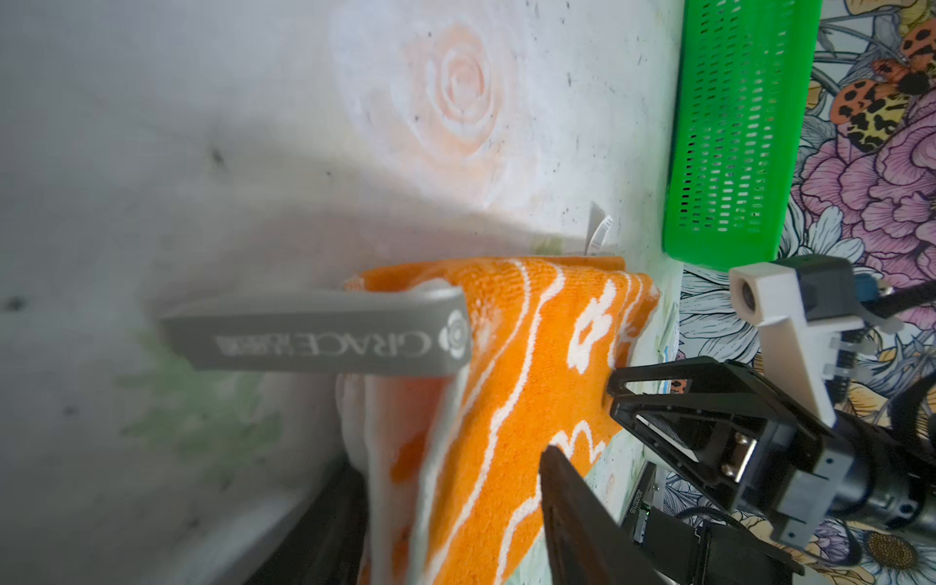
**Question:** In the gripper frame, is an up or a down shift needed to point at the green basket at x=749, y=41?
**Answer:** up

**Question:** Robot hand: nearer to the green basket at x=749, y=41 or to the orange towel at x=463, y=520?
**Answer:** the orange towel

